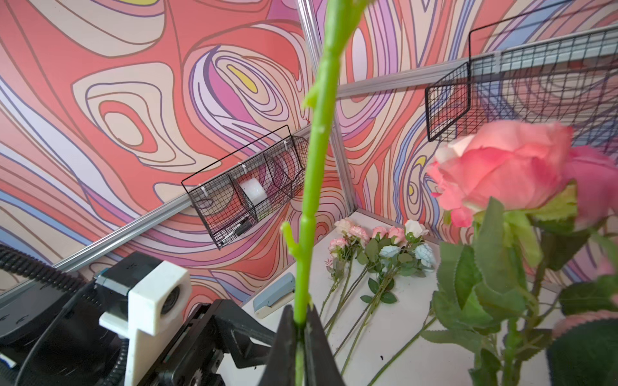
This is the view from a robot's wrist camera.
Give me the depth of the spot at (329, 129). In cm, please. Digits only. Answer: 6.2
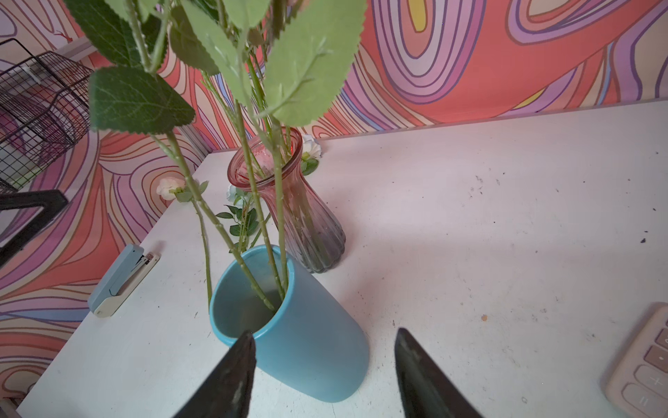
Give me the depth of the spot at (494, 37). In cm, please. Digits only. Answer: 42.9
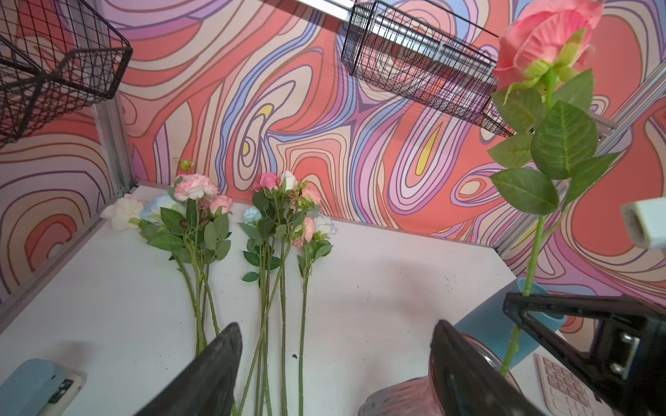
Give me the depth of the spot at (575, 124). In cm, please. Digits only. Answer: 18.7
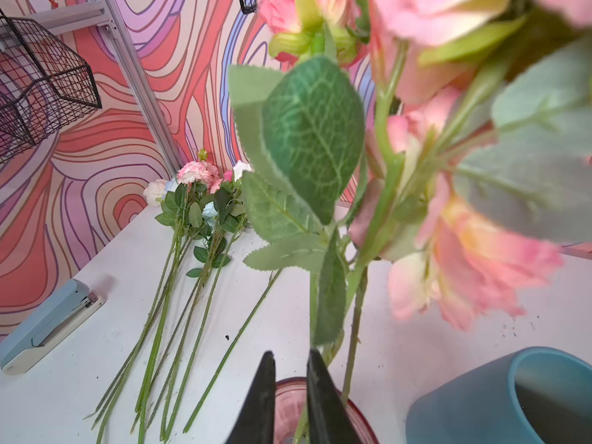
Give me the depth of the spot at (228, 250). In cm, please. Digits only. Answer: 54.2
